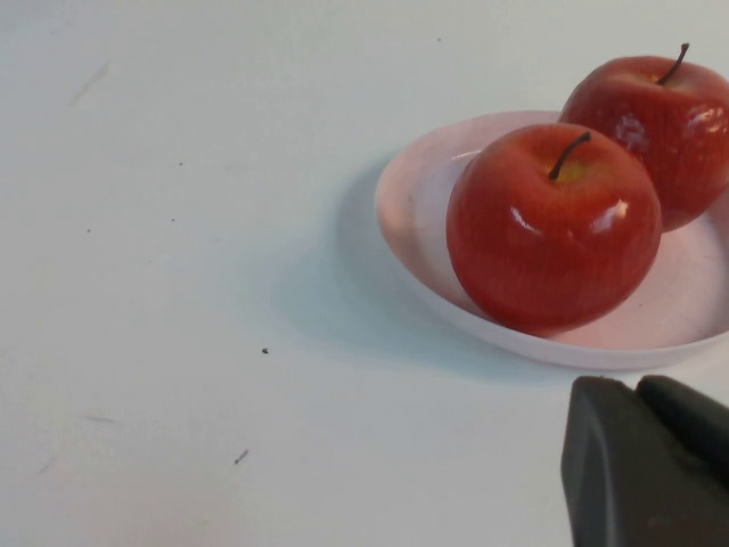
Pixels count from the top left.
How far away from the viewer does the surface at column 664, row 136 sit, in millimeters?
272 mm
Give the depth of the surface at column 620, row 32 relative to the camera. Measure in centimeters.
51.1 cm
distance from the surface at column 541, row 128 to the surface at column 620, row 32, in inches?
11.9 in
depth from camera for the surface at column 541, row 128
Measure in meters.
0.265 m
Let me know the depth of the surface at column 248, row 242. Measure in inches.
12.9 in
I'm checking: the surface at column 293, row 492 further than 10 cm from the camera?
yes
